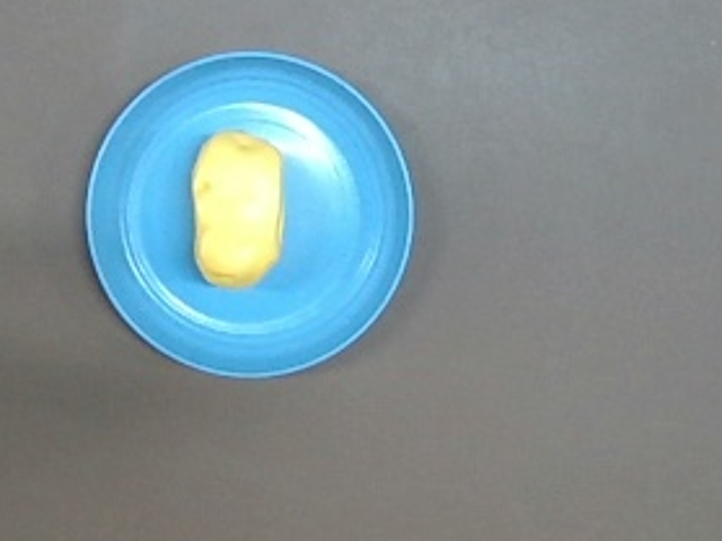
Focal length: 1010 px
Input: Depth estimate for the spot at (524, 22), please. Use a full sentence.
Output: From the lens, the spot at (524, 22) is about 24.5 inches away.
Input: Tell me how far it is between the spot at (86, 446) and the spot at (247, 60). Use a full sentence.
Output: The spot at (86, 446) and the spot at (247, 60) sit about 10.4 inches from each other.
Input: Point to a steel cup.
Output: I can't tell, because I don't see any steel cup.
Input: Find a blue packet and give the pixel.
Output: I can't find the blue packet in this picture.
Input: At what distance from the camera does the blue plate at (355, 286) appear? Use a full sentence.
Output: The camera is separated from the blue plate at (355, 286) by 24.4 inches.
